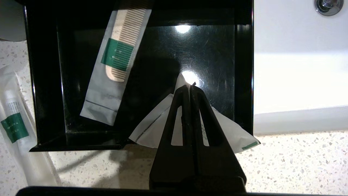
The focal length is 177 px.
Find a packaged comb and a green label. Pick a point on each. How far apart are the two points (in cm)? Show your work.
Packaged comb: pixel (117, 62), depth ≈ 18.9 cm
Green label: pixel (13, 122), depth ≈ 19.4 cm
Difference in the image plane ≈ 13.4 cm
Depth difference = 19.4 - 18.9 = 0.5 cm
Total distance = sqrt(difference in the image plane^2 + depth difference^2) = sqrt(13.4^2 + 0.5^2) = 13.4 cm
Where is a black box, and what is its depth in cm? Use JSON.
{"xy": [46, 82], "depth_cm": 17.5}
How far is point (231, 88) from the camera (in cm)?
19.6
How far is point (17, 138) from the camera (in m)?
0.194
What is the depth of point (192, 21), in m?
0.189
